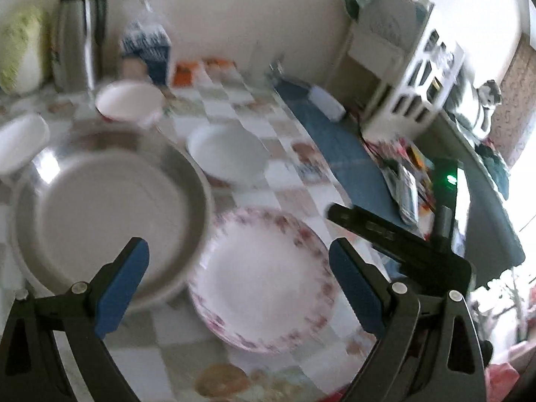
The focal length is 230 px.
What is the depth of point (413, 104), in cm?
56.7
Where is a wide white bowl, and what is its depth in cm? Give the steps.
Pixel: (227, 151)
Edges: (190, 136), (265, 166)
Apparent size = √((265 - 190)² + (166 - 136)²) = 81 px
Physical size ≈ 11.3 cm
Distance = focal length · physical size / apparent size = 230 · 11.3 / 81 = 32.1 cm
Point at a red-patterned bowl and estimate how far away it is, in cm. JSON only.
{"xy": [130, 102], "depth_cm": 35.6}
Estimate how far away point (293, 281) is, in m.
0.260
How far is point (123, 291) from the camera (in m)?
0.075
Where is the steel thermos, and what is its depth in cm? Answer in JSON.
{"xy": [78, 35], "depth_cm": 31.5}
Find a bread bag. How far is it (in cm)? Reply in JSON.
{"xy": [145, 46], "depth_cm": 39.2}
